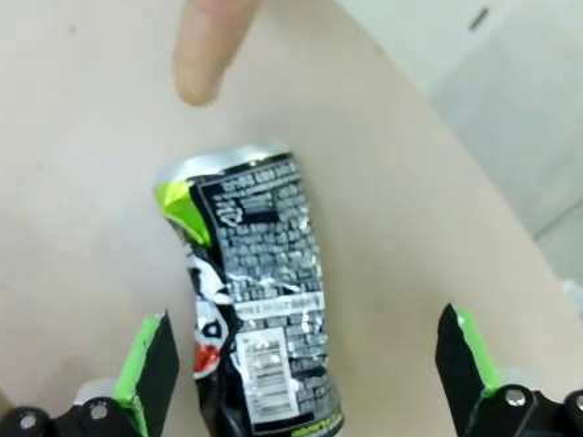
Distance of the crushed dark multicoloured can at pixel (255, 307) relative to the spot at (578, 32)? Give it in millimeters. ~1397 mm
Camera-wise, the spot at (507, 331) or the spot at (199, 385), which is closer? the spot at (199, 385)
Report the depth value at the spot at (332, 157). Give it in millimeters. ~201 mm
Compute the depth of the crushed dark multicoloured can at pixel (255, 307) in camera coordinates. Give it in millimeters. ~160 mm
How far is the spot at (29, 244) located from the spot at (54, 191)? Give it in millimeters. ~26 mm
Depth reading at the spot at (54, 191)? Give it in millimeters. ~189 mm
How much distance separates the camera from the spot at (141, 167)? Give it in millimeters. ~193 mm
